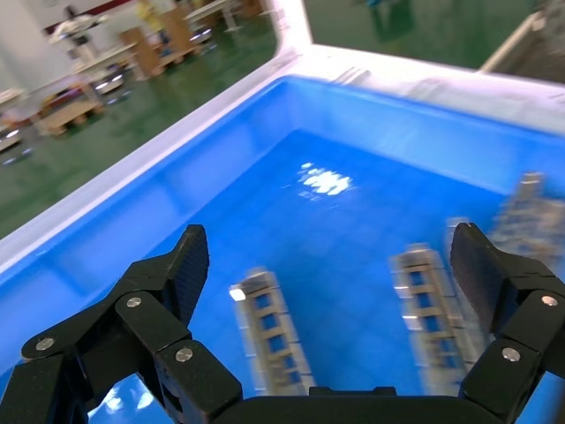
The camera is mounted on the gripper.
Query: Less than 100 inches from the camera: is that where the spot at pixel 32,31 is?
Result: No.
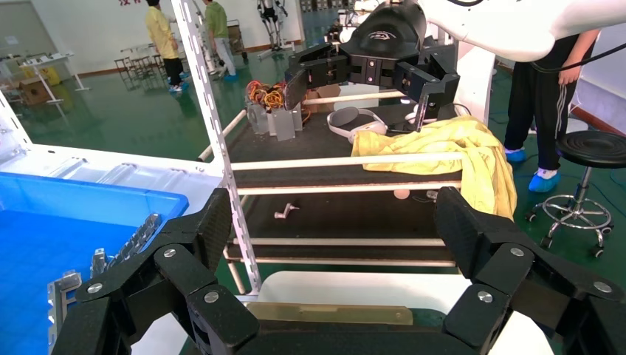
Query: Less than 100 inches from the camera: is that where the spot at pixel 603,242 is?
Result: Yes.
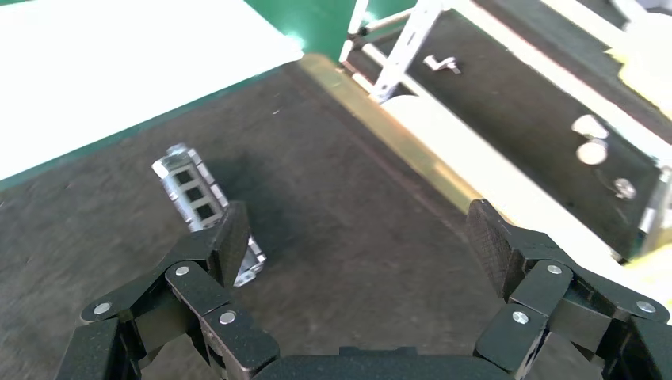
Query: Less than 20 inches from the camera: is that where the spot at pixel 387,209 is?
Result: Yes.
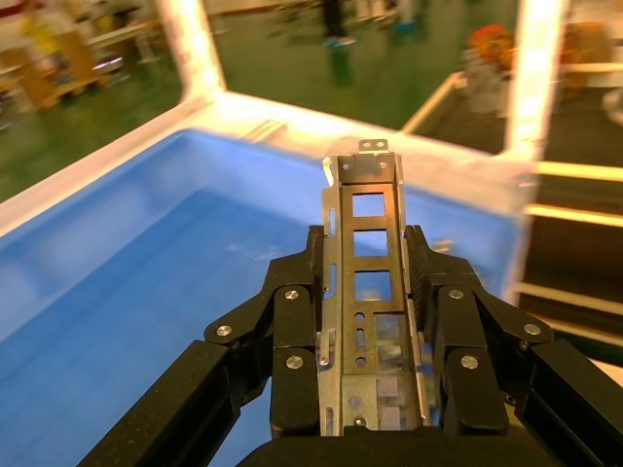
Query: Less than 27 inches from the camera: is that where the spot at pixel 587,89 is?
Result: No.
